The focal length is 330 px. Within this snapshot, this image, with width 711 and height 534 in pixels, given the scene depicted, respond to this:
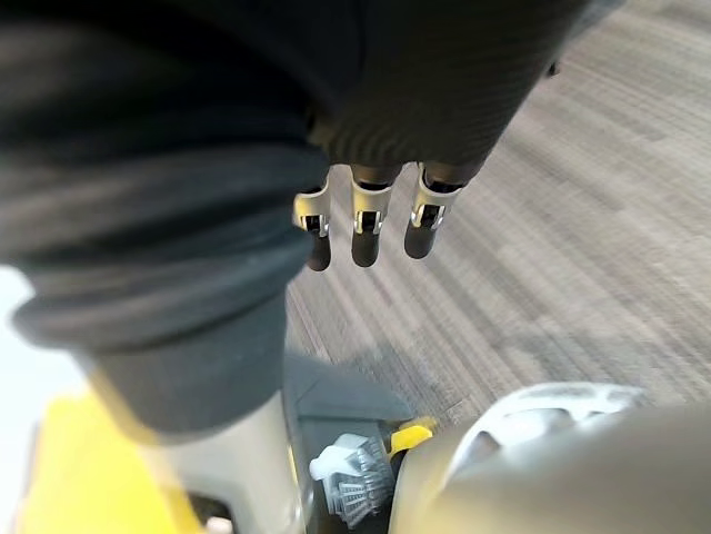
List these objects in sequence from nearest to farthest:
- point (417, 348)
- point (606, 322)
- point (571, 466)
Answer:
1. point (571, 466)
2. point (606, 322)
3. point (417, 348)

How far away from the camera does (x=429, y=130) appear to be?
7.3 centimetres

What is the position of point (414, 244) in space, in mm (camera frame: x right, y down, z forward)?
(35, -18, 169)

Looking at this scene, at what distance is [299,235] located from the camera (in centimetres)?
6.3

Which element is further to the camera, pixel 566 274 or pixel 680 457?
pixel 566 274

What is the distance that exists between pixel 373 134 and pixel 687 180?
66.6cm

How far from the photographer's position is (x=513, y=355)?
0.56 meters

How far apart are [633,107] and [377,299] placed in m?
0.57

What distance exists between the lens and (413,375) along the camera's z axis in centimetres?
64.6

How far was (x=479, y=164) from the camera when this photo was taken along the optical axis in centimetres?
9.8

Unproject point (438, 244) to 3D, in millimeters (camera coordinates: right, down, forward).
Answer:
(195, -76, 703)

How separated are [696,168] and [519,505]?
2.141 ft

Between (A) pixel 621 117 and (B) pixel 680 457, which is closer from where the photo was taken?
(B) pixel 680 457

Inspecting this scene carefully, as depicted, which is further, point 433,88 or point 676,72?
point 676,72

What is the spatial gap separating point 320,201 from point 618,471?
132 mm

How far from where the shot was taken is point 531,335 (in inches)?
21.65

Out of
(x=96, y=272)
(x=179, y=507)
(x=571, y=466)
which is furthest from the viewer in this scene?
(x=571, y=466)

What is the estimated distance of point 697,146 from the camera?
0.49 metres

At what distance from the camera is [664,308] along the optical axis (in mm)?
462

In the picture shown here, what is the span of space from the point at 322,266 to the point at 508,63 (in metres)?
0.12

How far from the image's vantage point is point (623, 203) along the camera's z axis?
0.53 metres

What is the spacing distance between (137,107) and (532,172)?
2.390 ft

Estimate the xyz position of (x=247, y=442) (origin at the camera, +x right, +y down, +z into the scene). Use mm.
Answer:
(-20, 32, 67)
